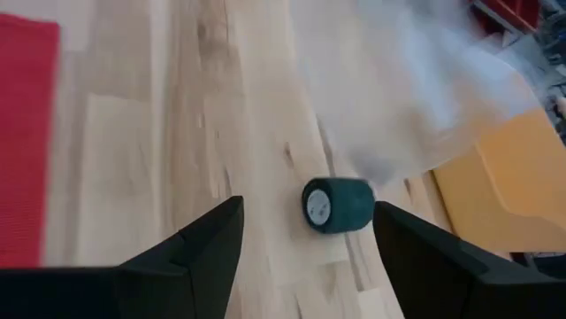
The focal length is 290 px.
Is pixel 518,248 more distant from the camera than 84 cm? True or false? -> False.
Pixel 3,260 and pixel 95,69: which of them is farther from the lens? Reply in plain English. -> It's pixel 95,69.
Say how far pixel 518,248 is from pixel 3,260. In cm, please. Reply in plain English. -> Around 47.4 cm.
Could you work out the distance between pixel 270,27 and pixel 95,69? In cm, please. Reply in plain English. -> Roughly 20.9 cm.
